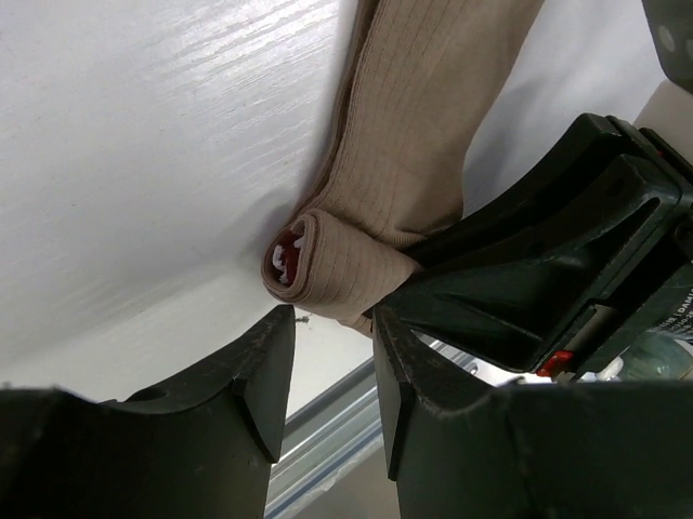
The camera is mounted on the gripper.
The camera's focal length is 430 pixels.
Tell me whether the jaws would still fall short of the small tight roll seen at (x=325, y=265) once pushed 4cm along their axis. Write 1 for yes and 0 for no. 0
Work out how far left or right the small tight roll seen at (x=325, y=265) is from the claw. 0.3cm left
